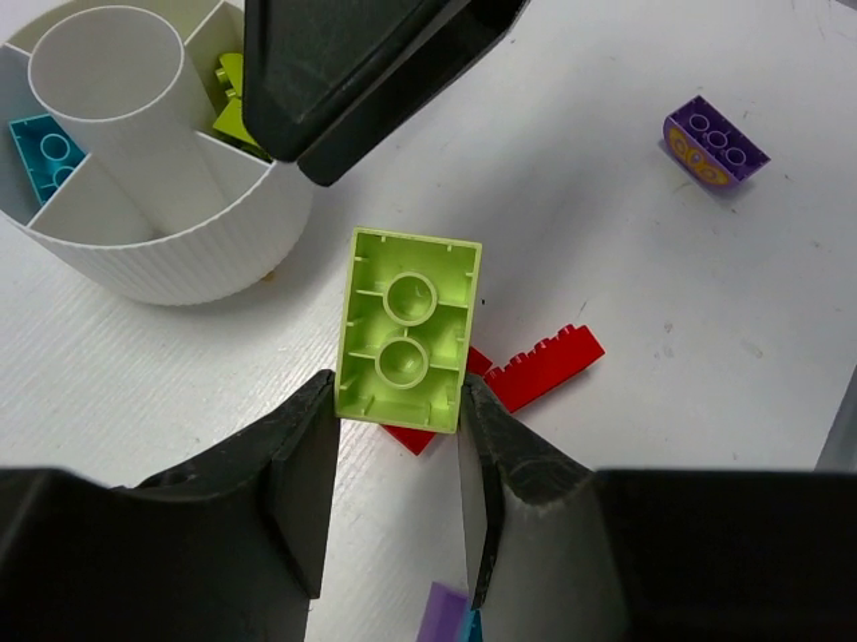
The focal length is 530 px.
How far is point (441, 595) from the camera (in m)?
0.252
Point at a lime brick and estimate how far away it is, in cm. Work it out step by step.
Pixel: (406, 327)
Edge pixels: (393, 424), (418, 236)
Span in the image = √((418 − 393)² + (424 − 236)²) = 190 px
Actual span ≈ 4.7 cm
Depth = focal length × actual span ÷ span in the image = 530 × 4.7 ÷ 190 = 13.1 cm
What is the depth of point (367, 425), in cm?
28.9
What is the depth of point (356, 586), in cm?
26.4
